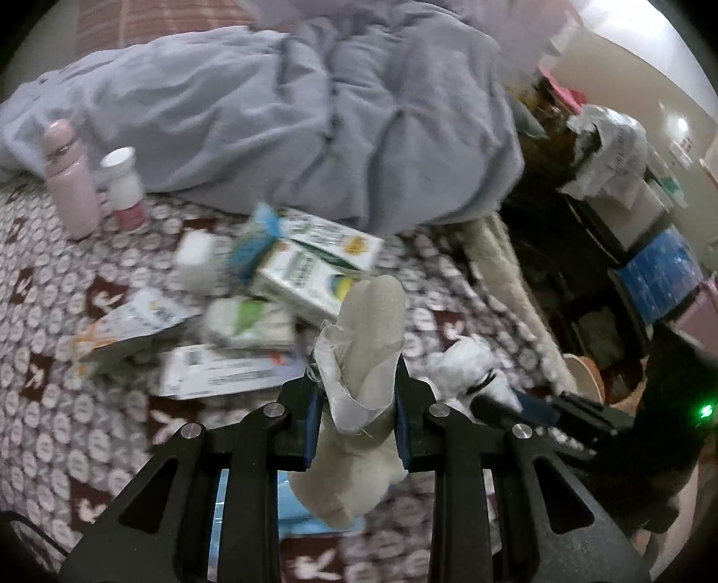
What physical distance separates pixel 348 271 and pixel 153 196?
315mm

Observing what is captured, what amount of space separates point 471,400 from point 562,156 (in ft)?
4.90

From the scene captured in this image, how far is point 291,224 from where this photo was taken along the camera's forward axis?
0.28 m

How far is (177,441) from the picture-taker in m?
0.06

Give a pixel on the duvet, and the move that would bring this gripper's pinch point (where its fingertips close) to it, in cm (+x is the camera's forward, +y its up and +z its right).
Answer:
(292,112), offset (10.6, 22.2, -6.4)

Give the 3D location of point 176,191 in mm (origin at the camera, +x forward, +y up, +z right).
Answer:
(301, 140, -243)

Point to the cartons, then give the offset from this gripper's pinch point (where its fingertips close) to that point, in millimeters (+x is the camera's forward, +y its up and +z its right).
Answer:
(314, 265), offset (123, 61, -37)

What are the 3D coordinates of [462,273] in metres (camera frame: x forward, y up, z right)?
(0.346, 0.027, 0.143)

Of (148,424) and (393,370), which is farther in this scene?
(148,424)

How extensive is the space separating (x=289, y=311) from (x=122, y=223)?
0.25m

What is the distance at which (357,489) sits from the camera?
0.09 m

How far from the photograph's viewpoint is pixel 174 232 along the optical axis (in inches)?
11.30

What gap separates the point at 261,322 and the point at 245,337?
0.02 m

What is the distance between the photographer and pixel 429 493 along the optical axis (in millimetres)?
186

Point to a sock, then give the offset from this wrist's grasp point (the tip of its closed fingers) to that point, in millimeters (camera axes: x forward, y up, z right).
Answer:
[368, 332], offset (-30, 21, 5)

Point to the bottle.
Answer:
(70,180)

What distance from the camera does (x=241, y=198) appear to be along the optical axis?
284 mm

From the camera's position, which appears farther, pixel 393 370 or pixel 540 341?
pixel 540 341

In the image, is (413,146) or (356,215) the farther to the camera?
(356,215)

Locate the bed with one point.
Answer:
(54, 431)

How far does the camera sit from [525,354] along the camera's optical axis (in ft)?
0.93

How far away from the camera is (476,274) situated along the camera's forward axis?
13.20 inches
